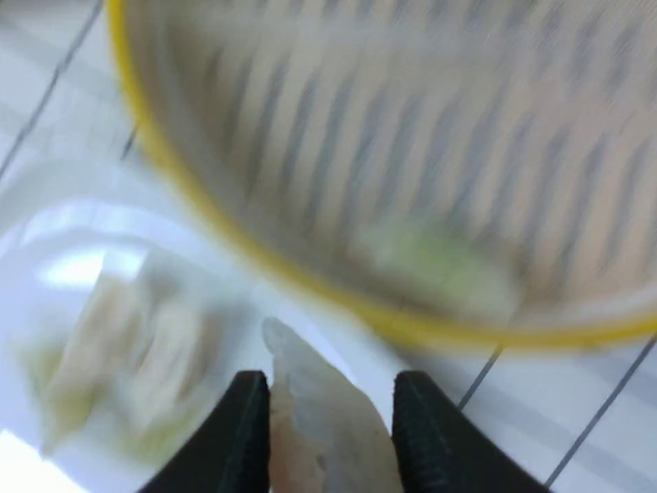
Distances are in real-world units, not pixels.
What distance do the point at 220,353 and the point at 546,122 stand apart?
0.160 metres

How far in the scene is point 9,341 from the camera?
11.22 inches

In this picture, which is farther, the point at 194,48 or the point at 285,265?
the point at 194,48

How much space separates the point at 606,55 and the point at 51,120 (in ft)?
0.795

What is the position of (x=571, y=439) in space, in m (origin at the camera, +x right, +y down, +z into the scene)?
(0.098, 0.078, 0.254)

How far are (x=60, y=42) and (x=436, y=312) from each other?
224 mm

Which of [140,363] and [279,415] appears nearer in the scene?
[279,415]

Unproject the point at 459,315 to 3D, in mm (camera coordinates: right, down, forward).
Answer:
(44, 23, 209)

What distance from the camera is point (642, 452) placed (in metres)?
0.250

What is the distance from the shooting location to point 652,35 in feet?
0.747

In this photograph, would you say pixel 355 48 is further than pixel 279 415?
Yes

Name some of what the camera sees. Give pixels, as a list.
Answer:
- pale beige dumpling (317, 418)

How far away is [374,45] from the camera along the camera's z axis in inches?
9.38

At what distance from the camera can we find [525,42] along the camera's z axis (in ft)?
0.760

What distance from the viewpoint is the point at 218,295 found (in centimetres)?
26.5

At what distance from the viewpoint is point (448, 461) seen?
82 mm

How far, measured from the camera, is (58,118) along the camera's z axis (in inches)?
11.64

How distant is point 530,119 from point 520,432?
0.125 metres
